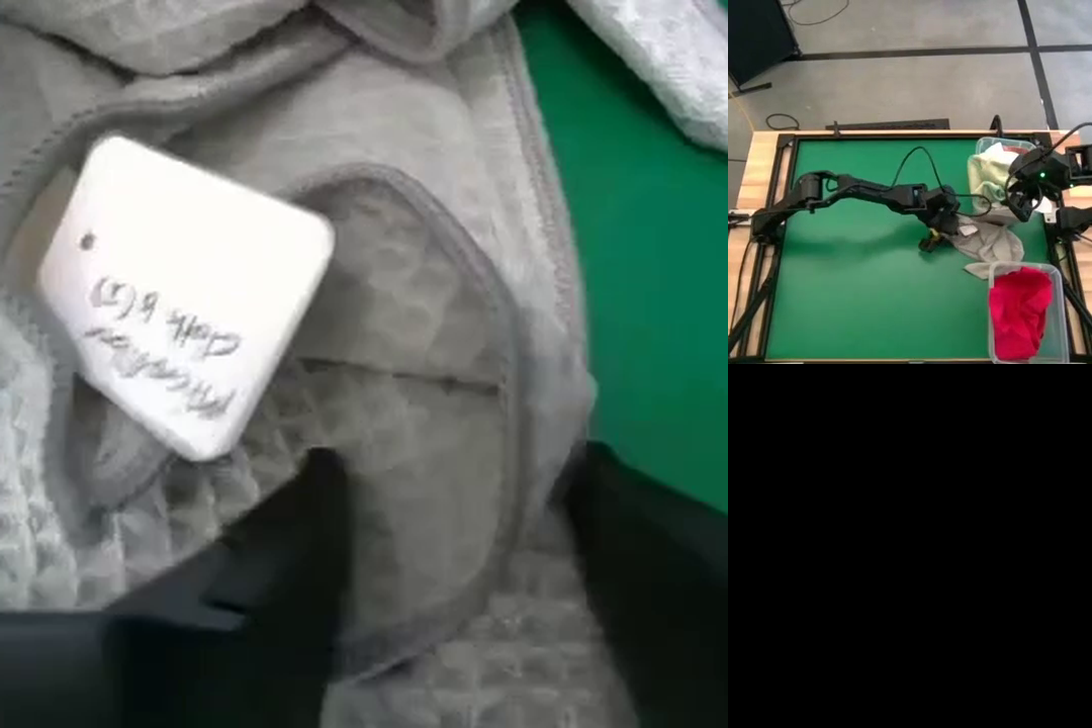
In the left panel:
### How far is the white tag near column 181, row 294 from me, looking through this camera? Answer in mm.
It's 106 mm away.

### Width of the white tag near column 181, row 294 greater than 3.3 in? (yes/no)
No.

